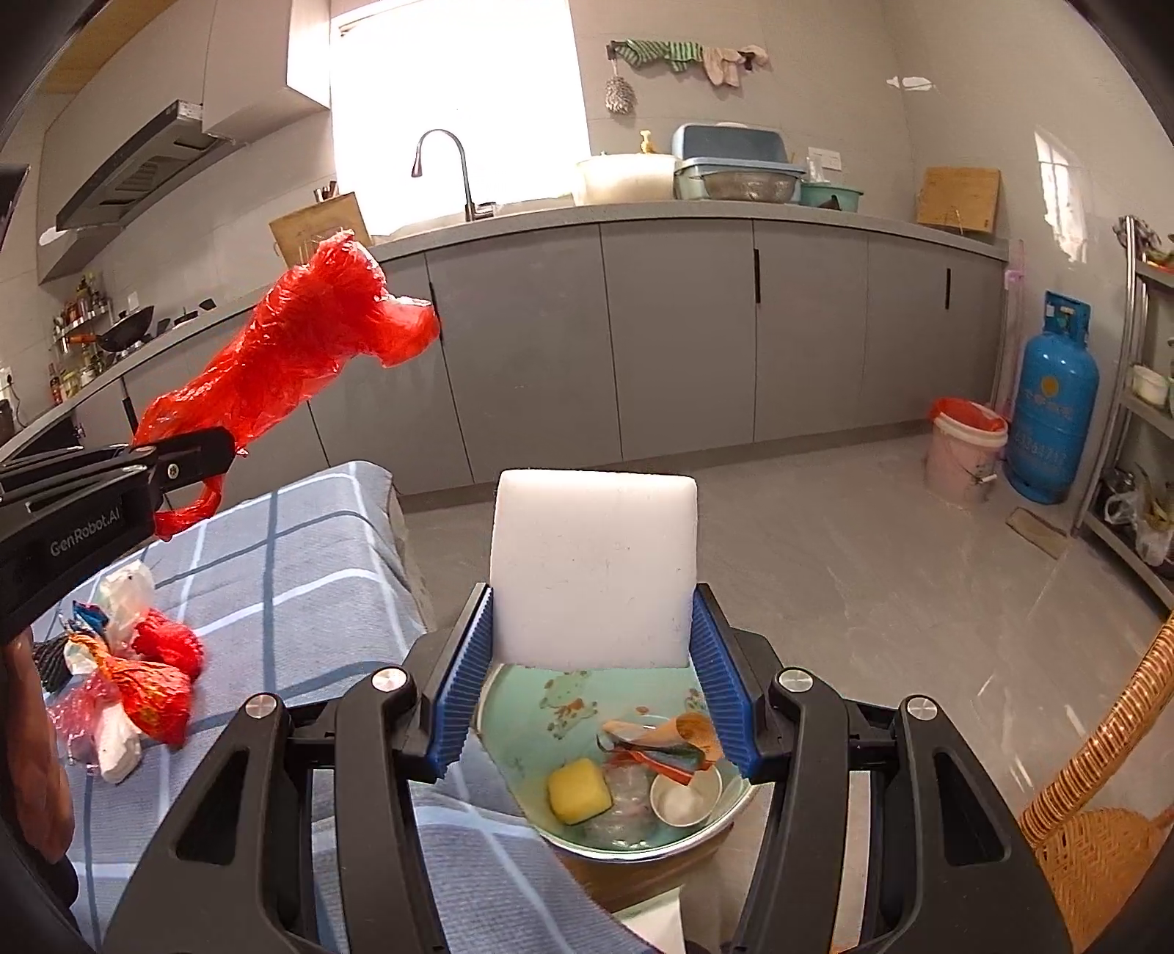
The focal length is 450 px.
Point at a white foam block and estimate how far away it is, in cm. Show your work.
Position in the image: (593, 558)
Edge pixels: (490, 568), (696, 575)
Size in pixels = √((696 − 490)² + (575 − 568)²) = 206 px
Actual size ≈ 5.4 cm
Distance = focal length × actual size / size in pixels = 450 × 5.4 / 206 = 11.8 cm
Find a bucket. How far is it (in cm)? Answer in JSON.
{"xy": [968, 442], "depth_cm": 89.3}
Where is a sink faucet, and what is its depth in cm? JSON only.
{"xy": [475, 210], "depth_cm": 126.9}
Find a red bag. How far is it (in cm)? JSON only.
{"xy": [332, 310], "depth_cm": 12.6}
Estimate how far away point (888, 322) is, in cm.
113.7
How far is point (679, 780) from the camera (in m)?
0.350
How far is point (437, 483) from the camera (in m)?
1.249
